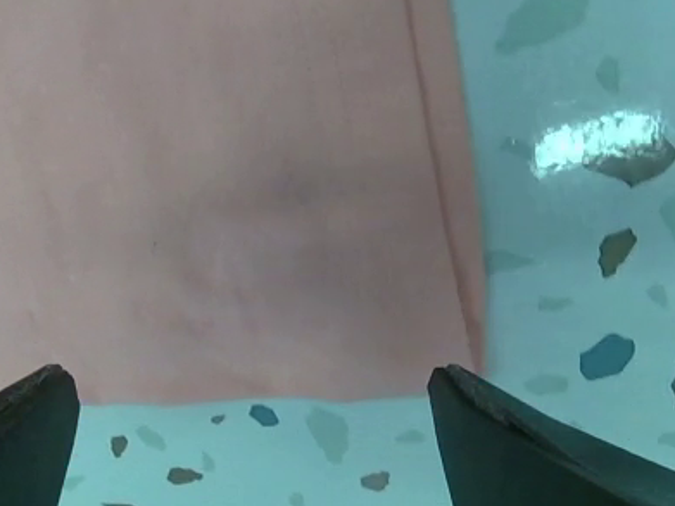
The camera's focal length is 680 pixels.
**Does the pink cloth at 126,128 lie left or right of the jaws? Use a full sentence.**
To reach the pink cloth at 126,128, the hand has to go left.

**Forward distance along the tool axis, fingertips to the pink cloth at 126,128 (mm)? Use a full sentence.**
Only counting the approach direction, the pink cloth at 126,128 is forward of the fingertip plane by 73mm.

